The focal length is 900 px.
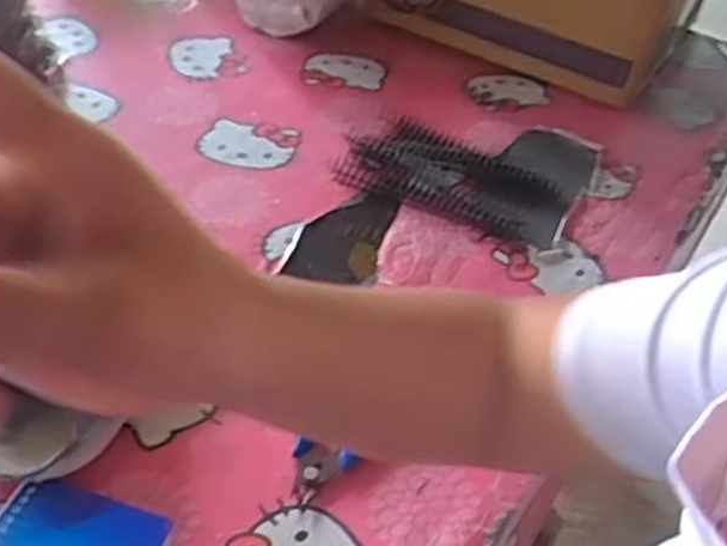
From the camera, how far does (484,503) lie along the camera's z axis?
49.6 centimetres

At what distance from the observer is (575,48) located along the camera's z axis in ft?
2.891

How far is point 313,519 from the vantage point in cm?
48.1

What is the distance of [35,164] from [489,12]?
73.5 cm

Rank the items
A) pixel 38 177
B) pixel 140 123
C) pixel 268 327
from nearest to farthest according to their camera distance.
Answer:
pixel 38 177 → pixel 268 327 → pixel 140 123

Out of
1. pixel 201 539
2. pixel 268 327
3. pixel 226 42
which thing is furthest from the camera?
pixel 226 42

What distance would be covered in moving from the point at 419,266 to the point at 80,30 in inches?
16.95

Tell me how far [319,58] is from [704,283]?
63.5 cm

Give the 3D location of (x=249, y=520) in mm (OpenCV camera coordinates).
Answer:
(-61, 132, 479)

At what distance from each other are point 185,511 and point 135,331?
276mm

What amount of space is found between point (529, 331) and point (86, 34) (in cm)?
62.7

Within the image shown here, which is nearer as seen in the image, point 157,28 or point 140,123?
point 140,123

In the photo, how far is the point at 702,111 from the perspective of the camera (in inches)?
35.13

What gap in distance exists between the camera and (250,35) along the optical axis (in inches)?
35.58

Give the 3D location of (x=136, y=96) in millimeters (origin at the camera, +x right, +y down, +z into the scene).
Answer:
(-201, -156, 797)

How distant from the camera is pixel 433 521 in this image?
1.610 feet

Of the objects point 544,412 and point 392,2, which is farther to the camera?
point 392,2

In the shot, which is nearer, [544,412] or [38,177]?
[38,177]

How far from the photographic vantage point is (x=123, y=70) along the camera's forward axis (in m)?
0.826

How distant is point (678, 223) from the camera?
2.380ft

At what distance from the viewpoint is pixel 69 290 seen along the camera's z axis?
0.212 meters

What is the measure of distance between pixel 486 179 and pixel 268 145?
0.184 meters

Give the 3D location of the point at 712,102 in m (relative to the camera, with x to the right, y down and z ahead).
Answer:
(0.356, -0.174, 0.911)
